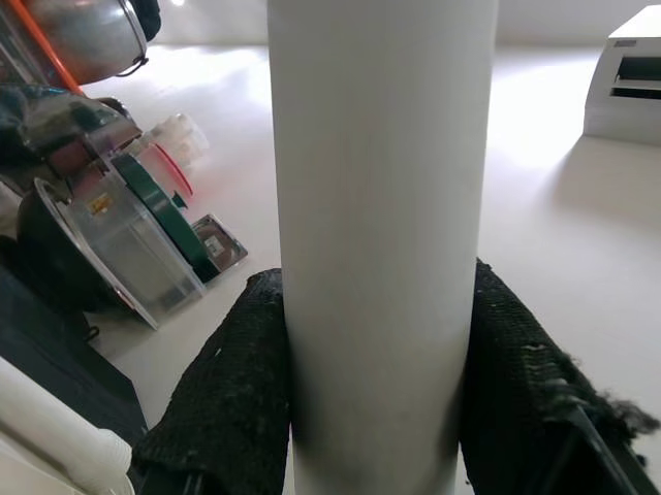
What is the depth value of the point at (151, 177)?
0.929 m
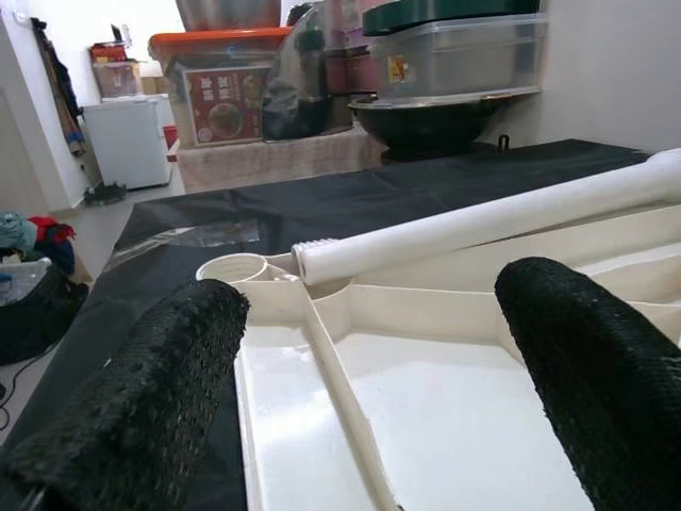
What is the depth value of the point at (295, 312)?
0.292 m
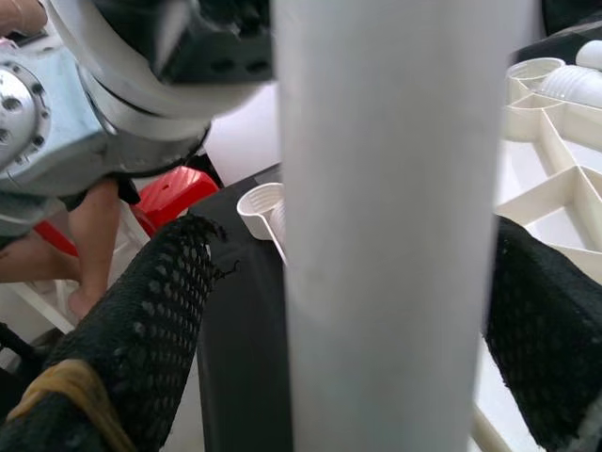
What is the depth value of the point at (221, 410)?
0.254 m
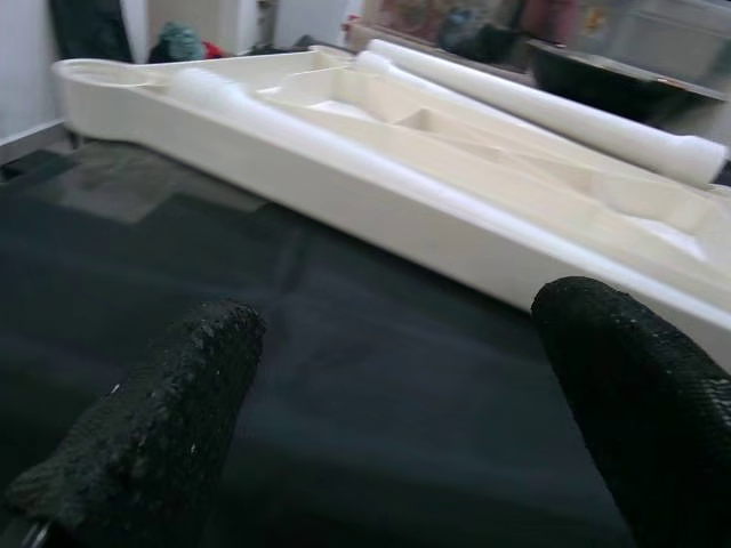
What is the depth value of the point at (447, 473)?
0.157 m
